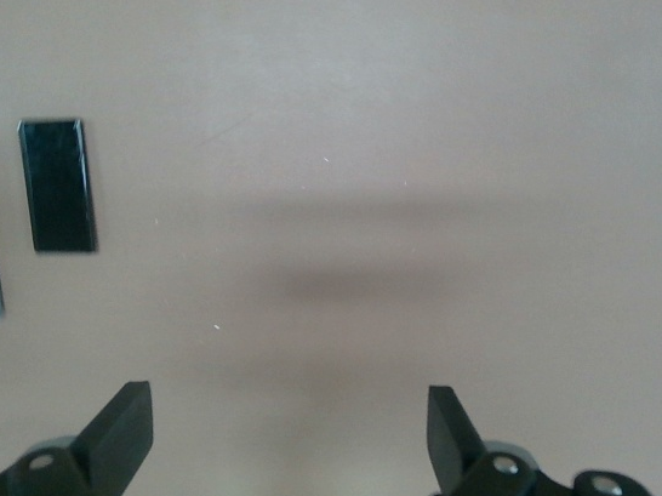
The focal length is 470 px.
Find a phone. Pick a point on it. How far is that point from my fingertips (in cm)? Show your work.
Where the fingertips would meet: pixel (294, 395), depth: about 16.4 cm
Phone: pixel (51, 143), depth: about 54.1 cm
Forward = object depth - fingertip depth = 54.1 - 16.4 = 37.7 cm
Right of the fingertips: about -30.7 cm
Down from the fingertips: about -15.4 cm
Straight-line distance = sqrt(forward^2 + right^2 + down^2) = sqrt(37.7^2 + (-30.7)^2 + (-15.4)^2) = 51.0 cm
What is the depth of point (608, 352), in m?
0.580
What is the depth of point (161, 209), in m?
0.555
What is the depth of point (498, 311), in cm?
57.2
